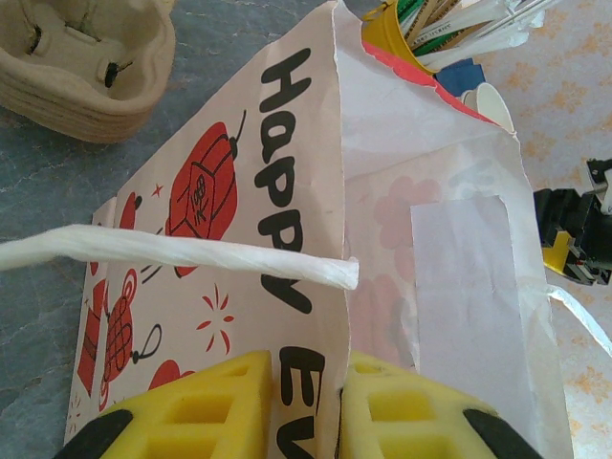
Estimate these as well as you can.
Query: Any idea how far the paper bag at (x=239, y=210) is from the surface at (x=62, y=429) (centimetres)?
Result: 24.2 centimetres
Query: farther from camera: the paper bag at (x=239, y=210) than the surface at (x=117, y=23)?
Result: No
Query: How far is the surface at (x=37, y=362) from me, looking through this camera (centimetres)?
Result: 24.9 centimetres
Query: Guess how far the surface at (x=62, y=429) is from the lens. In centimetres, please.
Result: 25.1 centimetres
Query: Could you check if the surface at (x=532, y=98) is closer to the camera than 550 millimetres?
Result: No
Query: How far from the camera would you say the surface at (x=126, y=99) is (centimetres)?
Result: 24.6 centimetres
